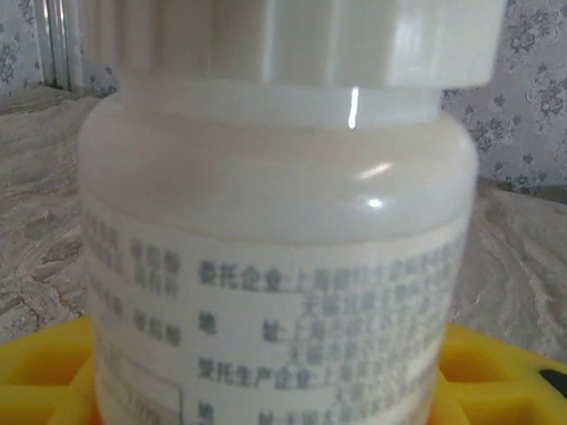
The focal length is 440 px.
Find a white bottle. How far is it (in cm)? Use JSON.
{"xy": [277, 226], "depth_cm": 4.3}
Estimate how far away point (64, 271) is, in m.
0.313
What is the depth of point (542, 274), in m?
0.373
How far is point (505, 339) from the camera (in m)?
0.307
